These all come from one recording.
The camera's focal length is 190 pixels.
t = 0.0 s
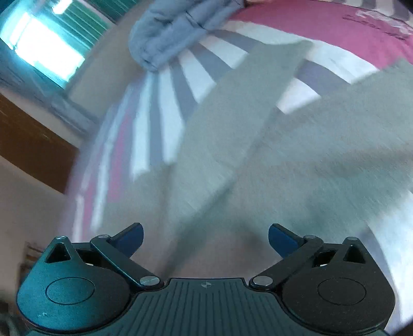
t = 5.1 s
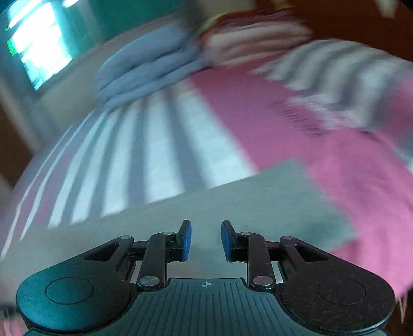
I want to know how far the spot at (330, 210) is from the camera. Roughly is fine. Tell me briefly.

About 0.19 meters from the camera.

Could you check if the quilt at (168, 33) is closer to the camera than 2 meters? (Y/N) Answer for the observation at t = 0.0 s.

Y.

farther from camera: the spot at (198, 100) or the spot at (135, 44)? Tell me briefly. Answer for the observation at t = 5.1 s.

The spot at (135, 44), it's more distant.

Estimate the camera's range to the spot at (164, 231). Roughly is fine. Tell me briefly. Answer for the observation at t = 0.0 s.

Maybe 0.29 meters.

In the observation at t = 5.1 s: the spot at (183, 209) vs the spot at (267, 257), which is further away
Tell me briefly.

Farther: the spot at (183, 209)

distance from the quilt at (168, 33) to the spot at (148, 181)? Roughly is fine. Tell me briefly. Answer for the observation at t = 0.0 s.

Best guess: 0.68 meters.

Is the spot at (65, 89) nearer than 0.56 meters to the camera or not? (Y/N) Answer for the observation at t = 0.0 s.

N.

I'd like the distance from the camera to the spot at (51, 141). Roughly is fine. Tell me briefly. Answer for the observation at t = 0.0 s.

Approximately 1.58 meters.

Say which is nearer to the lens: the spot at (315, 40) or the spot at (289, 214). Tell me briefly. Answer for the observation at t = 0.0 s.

Looks like the spot at (289, 214).

